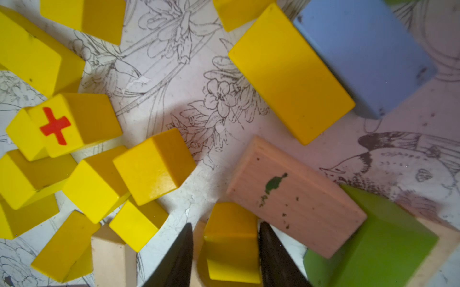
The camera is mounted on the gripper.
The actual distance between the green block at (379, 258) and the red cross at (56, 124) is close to 17.7 cm.
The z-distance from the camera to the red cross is 9.1 cm.
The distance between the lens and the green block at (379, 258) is 7.4 cm.
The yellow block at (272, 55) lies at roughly 7.9 cm from the camera.
